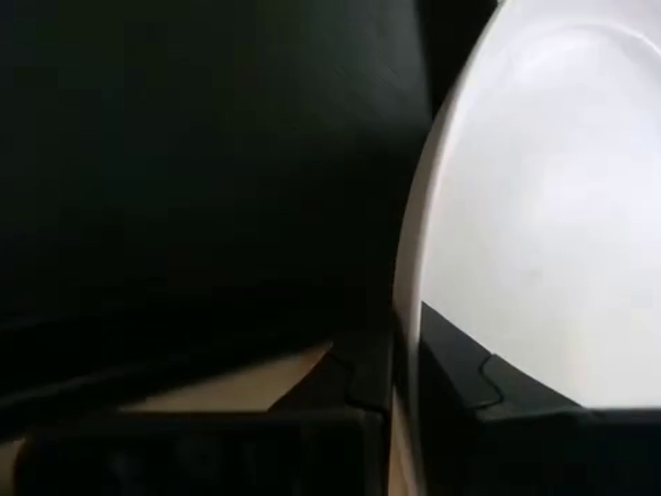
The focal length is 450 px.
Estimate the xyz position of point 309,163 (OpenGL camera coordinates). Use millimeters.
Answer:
(-7, 29, -156)

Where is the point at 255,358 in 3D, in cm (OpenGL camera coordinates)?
(-2.2, -3.4, -13.8)

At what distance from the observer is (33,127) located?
0.387 feet

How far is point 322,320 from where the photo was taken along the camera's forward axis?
0.499 feet

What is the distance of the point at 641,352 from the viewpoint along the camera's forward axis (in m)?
0.144

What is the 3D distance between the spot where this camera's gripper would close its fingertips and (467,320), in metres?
0.018

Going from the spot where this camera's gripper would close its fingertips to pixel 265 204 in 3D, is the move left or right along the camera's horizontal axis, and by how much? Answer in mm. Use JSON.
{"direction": "left", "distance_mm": 39}

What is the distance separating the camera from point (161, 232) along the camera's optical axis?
0.131 metres

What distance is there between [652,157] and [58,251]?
186mm

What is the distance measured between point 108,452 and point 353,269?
0.128 metres

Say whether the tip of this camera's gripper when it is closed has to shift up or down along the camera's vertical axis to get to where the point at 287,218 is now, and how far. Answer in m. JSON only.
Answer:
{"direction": "up", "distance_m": 0.028}

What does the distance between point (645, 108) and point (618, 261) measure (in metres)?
0.055

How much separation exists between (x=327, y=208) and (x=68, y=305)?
8.2cm

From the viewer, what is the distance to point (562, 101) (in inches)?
5.12

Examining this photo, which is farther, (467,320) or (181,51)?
(181,51)

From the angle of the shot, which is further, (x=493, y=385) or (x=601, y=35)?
(x=601, y=35)

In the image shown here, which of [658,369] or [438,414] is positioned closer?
[438,414]

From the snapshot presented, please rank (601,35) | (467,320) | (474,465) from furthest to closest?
(601,35) > (467,320) > (474,465)

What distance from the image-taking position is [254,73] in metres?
0.148

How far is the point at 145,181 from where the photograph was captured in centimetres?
13.0

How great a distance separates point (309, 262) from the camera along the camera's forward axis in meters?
0.153

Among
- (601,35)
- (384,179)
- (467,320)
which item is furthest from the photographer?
(384,179)

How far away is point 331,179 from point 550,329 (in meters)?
0.087

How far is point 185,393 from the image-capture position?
12.9 cm

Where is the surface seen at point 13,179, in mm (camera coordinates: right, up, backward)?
(-78, 17, -115)

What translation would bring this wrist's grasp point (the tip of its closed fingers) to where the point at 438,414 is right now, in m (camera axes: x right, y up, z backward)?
(-0.001, -0.010, 0.035)
